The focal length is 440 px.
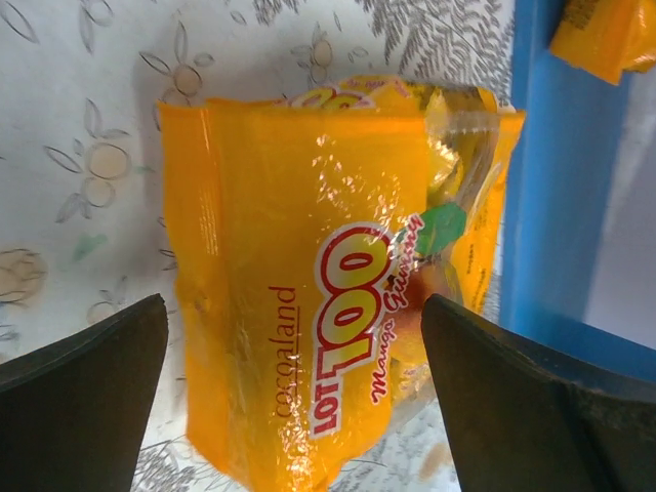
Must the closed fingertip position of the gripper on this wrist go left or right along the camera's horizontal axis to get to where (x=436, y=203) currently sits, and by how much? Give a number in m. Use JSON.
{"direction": "right", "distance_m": 0.046}

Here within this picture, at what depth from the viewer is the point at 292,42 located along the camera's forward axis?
165 mm

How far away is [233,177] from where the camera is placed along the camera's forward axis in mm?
110

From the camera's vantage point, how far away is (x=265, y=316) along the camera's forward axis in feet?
0.394

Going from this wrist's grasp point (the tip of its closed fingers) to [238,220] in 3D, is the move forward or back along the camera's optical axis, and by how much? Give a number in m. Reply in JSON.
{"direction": "back", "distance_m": 0.036}

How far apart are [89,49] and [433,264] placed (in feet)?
0.407

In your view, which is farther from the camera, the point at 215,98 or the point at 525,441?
the point at 215,98

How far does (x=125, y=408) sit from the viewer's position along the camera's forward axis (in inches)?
4.27

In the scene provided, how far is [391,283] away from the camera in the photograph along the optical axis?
0.137 meters

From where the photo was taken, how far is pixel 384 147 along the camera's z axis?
122mm

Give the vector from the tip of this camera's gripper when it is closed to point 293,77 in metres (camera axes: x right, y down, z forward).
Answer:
(-0.002, -0.085, 0.021)

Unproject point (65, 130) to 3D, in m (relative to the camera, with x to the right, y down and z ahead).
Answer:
(-0.074, -0.033, 0.119)

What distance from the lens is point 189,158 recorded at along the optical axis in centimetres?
11.5

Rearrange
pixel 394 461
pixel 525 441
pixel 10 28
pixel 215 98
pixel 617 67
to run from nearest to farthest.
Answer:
pixel 525 441, pixel 10 28, pixel 215 98, pixel 617 67, pixel 394 461

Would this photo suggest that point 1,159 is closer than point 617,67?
Yes

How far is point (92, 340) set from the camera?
98 mm

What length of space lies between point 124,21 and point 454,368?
0.134 metres

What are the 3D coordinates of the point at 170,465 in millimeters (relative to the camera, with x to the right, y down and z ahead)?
(-67, 94, 182)

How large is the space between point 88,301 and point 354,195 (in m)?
0.092

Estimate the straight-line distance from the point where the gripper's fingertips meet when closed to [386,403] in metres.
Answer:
0.048

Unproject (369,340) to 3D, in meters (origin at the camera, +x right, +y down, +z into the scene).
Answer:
(0.013, 0.030, 0.139)

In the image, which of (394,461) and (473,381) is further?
(394,461)

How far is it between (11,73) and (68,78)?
1.3 centimetres

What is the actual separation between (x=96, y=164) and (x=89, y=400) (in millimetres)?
71

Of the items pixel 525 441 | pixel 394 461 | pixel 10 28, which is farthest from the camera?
pixel 394 461

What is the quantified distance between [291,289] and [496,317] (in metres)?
0.317

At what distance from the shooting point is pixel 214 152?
0.110m
